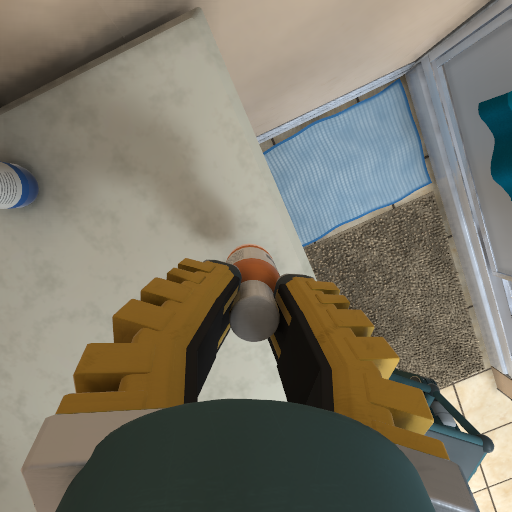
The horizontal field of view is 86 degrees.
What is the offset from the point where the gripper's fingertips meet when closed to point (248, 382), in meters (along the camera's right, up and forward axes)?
(-0.006, -0.092, 0.137)

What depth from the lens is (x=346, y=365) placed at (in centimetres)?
7.6

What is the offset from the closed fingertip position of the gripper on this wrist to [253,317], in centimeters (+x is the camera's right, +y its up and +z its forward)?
(0.0, 0.0, -0.8)

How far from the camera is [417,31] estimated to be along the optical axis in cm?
54.5

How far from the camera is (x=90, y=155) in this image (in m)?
0.207

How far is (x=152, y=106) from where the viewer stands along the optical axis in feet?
0.662

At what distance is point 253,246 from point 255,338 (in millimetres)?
73

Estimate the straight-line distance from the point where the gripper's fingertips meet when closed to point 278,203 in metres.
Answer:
0.127

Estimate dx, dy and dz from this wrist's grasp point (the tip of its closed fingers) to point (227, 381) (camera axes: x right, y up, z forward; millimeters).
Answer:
(-25, -91, 136)

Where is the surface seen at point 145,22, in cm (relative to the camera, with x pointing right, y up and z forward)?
(-8.3, 17.6, 20.8)

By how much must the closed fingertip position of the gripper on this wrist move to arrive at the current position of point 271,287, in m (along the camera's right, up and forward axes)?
(0.008, 0.009, 0.014)

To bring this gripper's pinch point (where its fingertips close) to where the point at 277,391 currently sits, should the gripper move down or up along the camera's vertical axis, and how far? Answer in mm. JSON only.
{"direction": "down", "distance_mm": 102}

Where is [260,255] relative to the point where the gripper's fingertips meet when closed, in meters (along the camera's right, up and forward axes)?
(0.003, 0.024, 0.034)

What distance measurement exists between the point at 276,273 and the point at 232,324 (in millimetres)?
40

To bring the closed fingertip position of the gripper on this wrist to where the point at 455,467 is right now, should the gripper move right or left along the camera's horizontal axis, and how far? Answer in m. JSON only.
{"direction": "right", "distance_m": 0.040}

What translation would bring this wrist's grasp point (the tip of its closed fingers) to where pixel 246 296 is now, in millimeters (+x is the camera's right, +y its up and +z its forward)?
(-3, 8, -9)

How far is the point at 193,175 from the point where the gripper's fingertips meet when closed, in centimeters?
13.8

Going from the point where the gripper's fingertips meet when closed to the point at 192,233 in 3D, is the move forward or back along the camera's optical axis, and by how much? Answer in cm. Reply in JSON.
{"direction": "forward", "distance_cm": 10.7}

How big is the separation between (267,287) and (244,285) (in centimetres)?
1.0

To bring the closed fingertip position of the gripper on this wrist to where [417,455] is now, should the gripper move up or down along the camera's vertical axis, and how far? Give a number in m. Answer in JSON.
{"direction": "down", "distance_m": 0.016}
